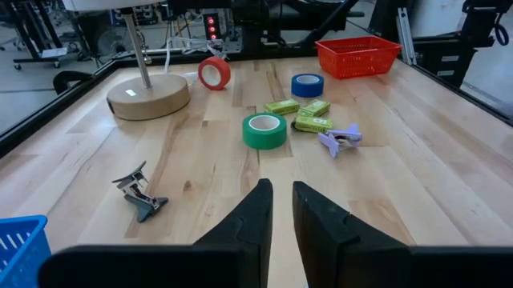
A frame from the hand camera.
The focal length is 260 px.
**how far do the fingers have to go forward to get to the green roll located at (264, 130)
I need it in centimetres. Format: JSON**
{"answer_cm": 27.7}

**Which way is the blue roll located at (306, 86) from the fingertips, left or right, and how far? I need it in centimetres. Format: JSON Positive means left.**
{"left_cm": -8.4}

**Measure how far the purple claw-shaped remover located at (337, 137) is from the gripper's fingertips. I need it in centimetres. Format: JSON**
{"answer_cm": 30.2}

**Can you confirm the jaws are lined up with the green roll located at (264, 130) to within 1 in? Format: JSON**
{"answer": false}

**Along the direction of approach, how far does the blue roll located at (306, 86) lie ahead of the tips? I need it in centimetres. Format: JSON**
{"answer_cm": 43.2}

